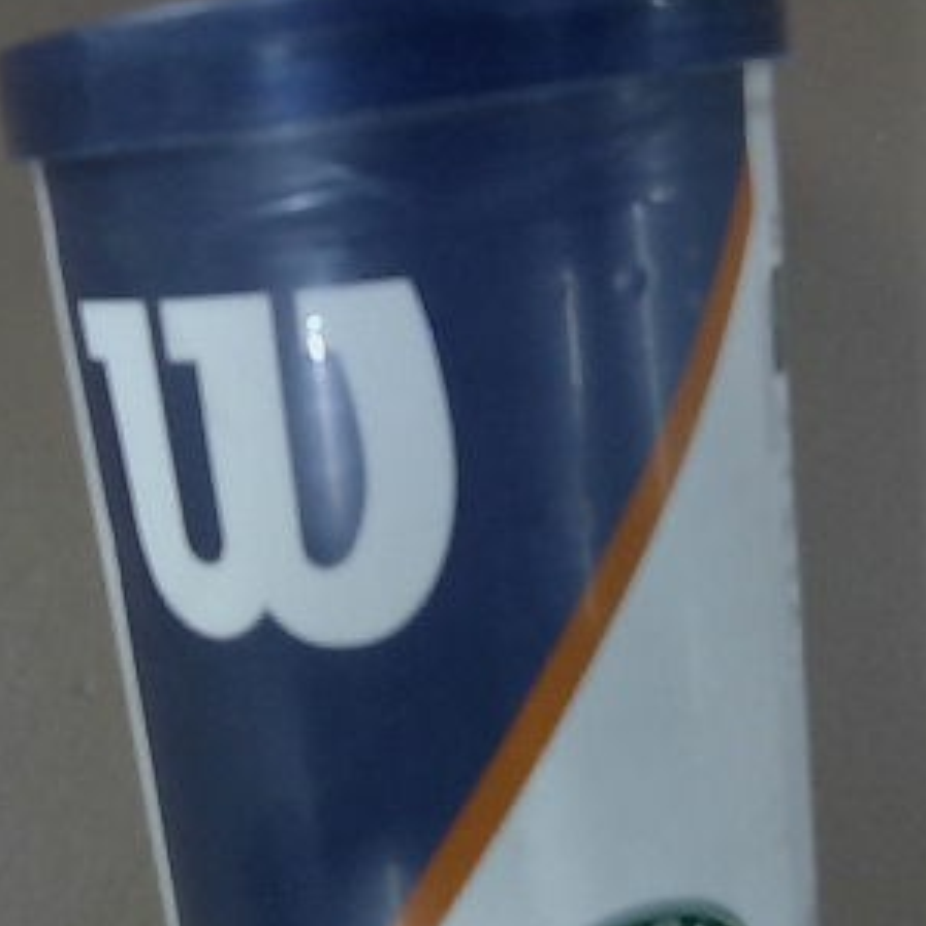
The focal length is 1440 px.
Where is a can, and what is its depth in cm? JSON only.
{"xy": [419, 243], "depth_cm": 11.5}
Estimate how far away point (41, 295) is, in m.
0.186
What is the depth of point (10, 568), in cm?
19.4
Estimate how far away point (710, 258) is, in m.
0.125
